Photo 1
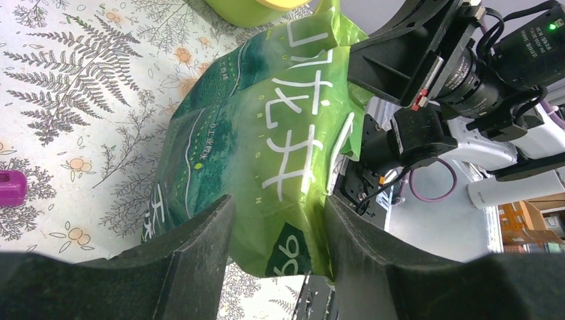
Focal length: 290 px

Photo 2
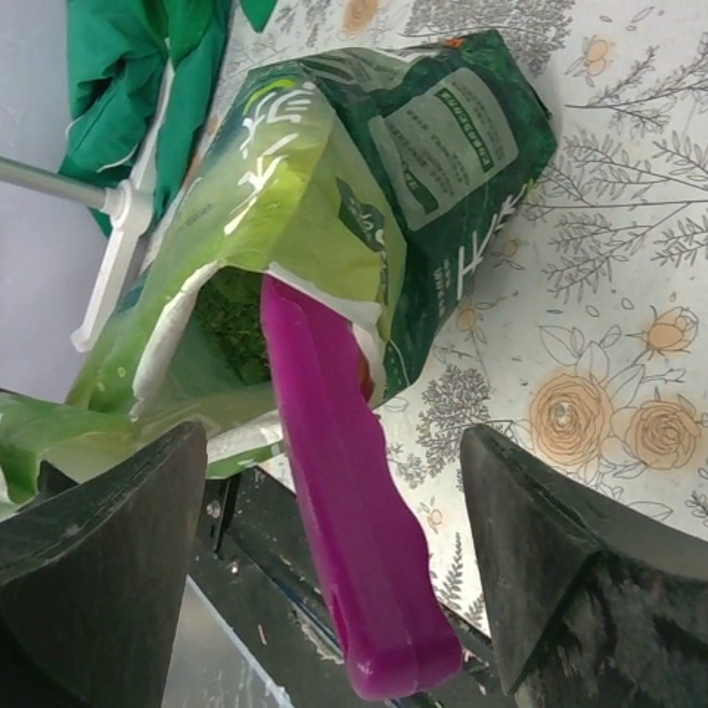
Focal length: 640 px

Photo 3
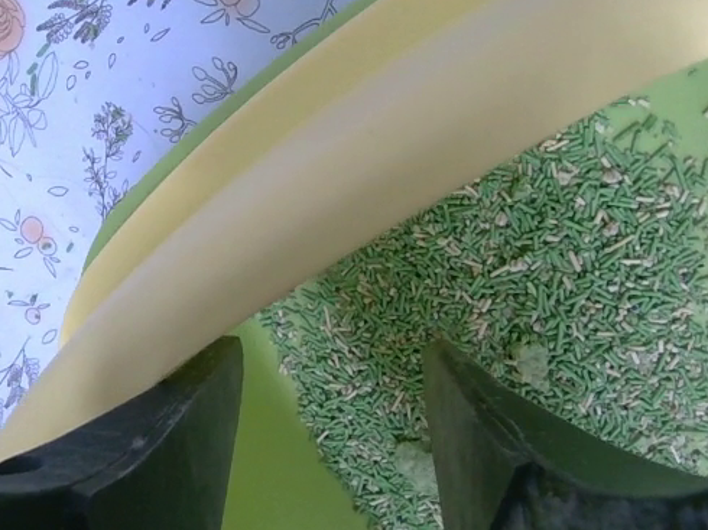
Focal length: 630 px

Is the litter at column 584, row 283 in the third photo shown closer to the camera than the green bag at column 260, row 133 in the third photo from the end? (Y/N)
N

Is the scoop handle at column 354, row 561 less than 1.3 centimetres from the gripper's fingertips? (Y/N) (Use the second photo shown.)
N

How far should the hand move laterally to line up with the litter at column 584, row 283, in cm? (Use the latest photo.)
9.0 centimetres to the right

